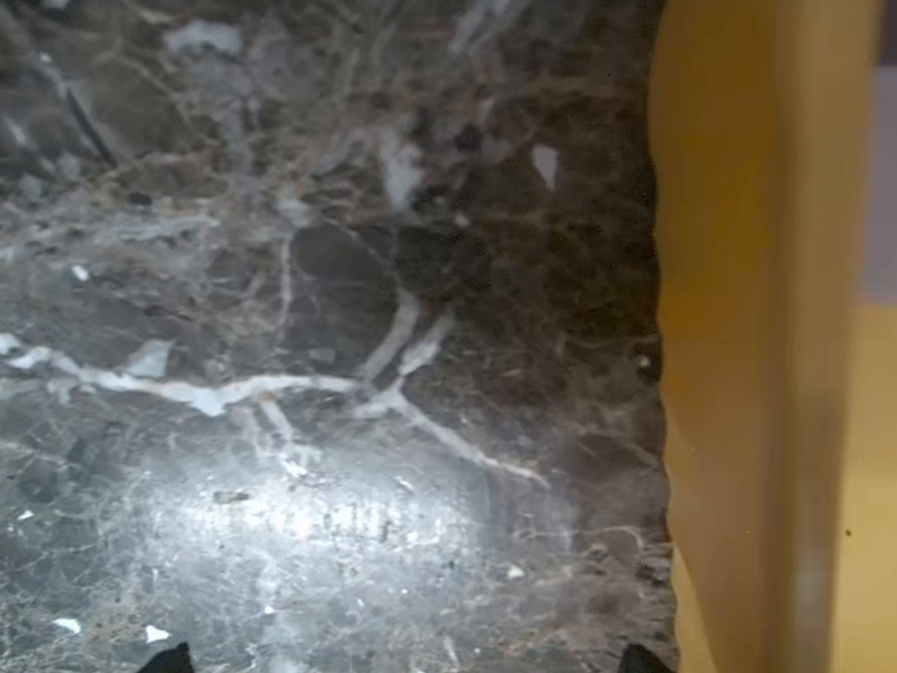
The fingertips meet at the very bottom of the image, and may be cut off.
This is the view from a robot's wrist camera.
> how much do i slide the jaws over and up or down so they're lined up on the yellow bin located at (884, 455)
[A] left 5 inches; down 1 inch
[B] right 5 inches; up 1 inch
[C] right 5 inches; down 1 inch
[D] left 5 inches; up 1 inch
B
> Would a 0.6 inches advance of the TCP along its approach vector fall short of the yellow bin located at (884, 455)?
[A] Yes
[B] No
A
